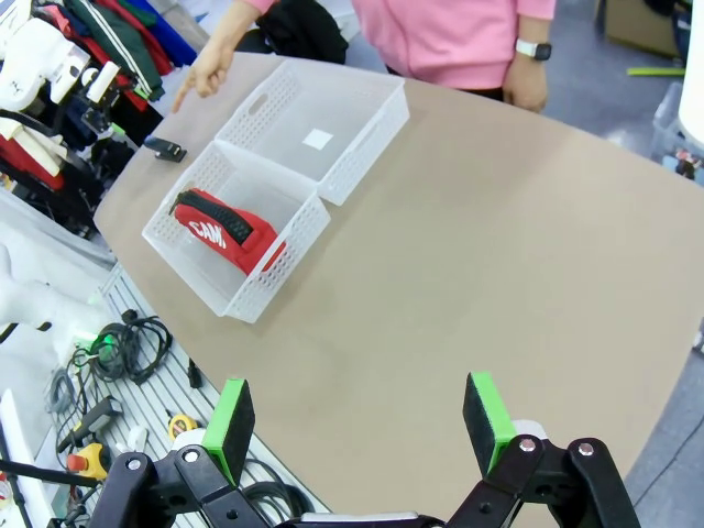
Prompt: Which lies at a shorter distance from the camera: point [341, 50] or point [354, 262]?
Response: Point [354, 262].

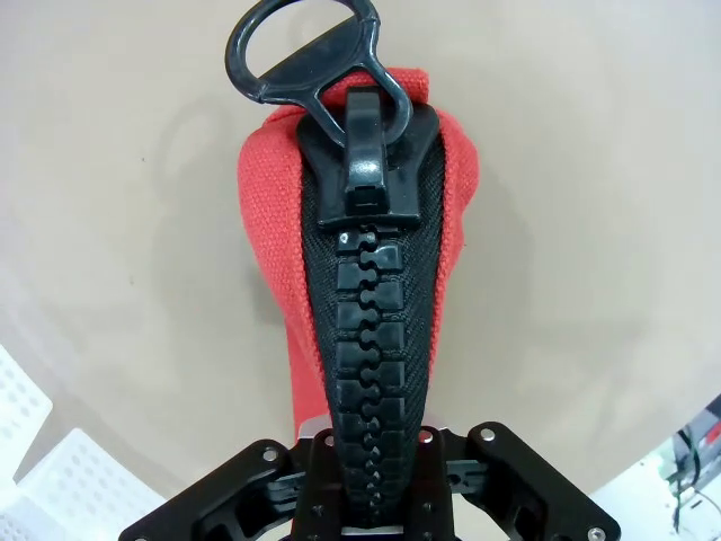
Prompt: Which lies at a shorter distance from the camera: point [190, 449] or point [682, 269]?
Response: Point [682, 269].

